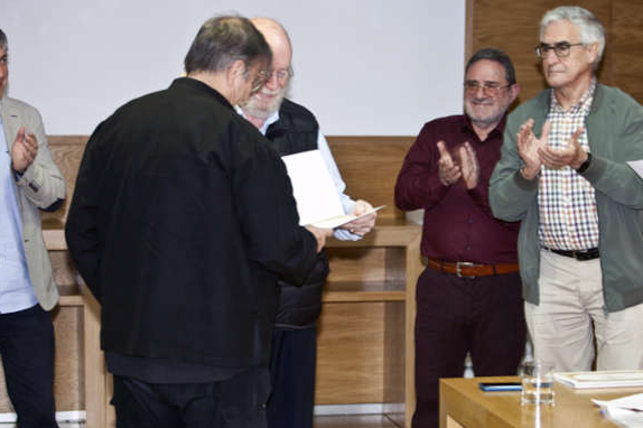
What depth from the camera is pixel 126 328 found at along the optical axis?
2.65 meters

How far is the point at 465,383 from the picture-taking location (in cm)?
311

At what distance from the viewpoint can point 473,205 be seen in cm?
425

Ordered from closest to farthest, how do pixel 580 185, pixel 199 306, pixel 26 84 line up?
pixel 199 306 → pixel 580 185 → pixel 26 84

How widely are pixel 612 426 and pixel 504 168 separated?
5.26ft

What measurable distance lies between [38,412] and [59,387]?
1865 millimetres

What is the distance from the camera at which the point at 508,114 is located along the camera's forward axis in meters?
4.39

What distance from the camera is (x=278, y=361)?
3541 millimetres

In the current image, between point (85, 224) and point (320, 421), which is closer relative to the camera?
point (85, 224)

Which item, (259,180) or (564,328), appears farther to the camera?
(564,328)

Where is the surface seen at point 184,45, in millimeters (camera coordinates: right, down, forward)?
(-750, -924, 6140)

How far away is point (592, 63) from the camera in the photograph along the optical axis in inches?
155

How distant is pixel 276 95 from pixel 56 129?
2863mm

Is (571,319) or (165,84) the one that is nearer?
(571,319)

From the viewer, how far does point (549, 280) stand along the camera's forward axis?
12.9 ft

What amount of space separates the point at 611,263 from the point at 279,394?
123 cm

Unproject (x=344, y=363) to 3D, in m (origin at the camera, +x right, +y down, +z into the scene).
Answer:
(0.13, 0.84, 6.17)

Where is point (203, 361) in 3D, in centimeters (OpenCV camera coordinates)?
(-28, 35, 262)

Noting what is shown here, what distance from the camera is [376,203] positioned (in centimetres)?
629

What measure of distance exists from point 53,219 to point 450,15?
8.09 feet

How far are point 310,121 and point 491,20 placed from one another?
284cm

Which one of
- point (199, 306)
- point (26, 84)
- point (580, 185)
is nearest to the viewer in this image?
point (199, 306)

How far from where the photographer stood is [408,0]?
623 centimetres
